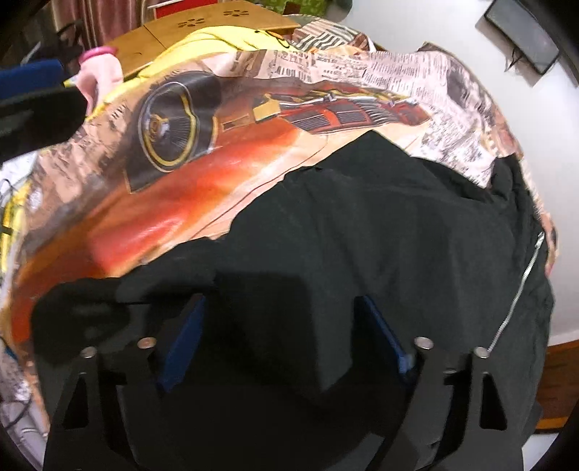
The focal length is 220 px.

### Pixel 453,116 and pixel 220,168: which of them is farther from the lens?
Pixel 453,116

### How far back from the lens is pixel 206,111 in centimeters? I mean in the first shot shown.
Around 21.1 centimetres

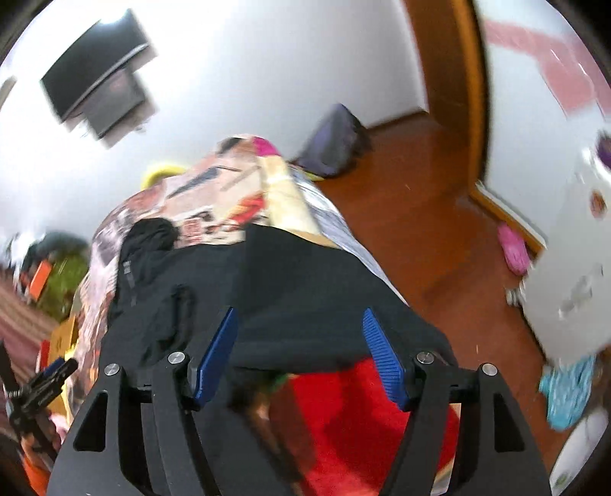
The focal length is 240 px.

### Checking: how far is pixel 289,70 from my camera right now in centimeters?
Around 115.5 centimetres

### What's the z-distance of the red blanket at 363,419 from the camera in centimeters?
Around 16.0 centimetres

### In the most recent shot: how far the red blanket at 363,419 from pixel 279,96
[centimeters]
Around 159.7 centimetres

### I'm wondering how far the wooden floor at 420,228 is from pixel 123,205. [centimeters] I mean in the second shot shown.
Around 124.2 centimetres

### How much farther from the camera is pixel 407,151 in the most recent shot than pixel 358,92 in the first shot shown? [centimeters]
105.3 centimetres

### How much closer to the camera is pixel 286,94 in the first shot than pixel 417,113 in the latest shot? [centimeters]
134.7 centimetres

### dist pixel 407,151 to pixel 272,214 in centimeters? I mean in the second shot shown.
Around 126.0 centimetres

